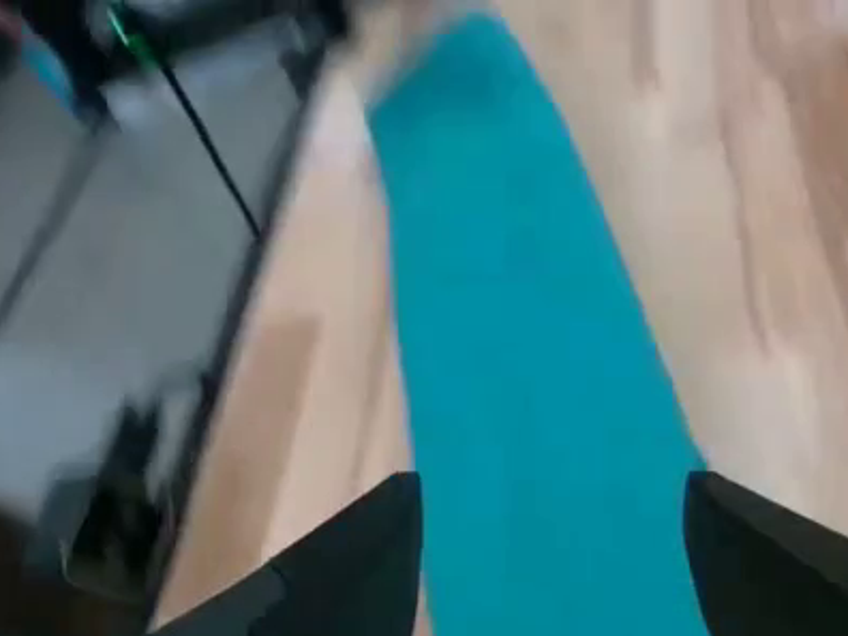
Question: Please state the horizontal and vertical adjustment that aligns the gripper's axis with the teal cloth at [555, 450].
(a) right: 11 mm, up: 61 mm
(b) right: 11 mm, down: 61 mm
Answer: (b) right: 11 mm, down: 61 mm

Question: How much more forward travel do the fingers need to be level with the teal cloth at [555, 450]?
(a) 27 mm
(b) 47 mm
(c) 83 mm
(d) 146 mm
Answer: (d) 146 mm

